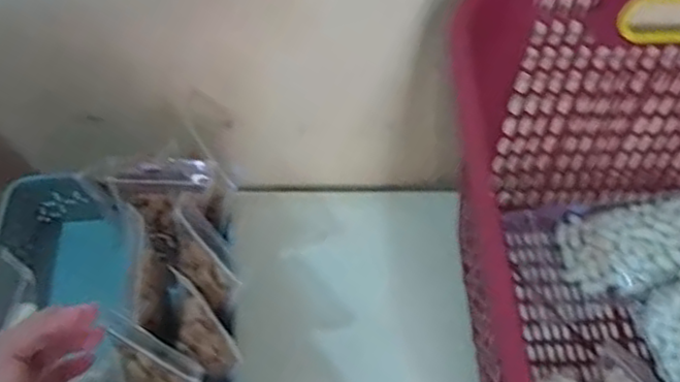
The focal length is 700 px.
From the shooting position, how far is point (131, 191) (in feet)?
2.14

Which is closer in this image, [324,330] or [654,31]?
[654,31]

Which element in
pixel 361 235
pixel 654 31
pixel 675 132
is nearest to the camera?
pixel 654 31

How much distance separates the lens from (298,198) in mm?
819

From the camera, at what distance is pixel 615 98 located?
0.70 metres

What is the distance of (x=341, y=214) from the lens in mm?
808

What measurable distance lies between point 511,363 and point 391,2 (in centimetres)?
42.6

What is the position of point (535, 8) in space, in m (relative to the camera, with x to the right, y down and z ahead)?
(0.166, -0.155, 0.599)

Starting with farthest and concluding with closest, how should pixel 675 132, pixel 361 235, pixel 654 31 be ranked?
pixel 361 235
pixel 675 132
pixel 654 31

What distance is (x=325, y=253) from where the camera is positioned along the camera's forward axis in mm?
773

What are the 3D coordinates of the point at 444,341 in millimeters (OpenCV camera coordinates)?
(109, 157, 733)

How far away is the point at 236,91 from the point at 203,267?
0.22 meters

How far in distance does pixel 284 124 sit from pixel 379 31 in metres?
0.15

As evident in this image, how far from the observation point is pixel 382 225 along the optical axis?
80.1 centimetres

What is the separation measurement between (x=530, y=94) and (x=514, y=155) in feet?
0.28

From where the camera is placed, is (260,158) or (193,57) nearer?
(193,57)

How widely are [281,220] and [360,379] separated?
0.660ft

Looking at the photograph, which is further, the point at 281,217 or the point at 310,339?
the point at 281,217

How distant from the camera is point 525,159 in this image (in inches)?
30.49

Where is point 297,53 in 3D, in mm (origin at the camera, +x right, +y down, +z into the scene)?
(-45, -147, 751)

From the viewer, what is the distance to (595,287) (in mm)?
759

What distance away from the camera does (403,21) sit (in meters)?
0.74

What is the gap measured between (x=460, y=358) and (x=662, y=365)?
20.1 cm
